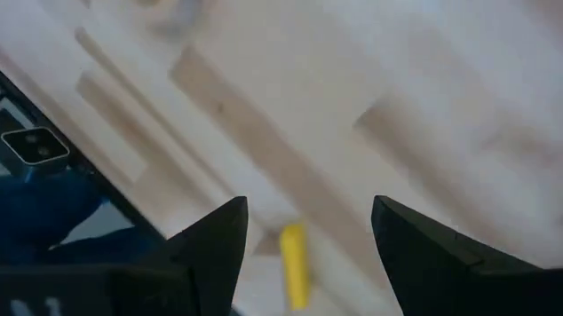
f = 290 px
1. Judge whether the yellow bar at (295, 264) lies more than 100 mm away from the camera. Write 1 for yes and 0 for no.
1
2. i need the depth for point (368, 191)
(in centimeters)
24.3 cm
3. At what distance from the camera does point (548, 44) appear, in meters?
0.184 m
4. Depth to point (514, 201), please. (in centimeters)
21.3 cm
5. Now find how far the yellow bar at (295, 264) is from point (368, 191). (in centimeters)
9.2 cm
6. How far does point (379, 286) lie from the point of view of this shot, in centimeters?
26.4 cm
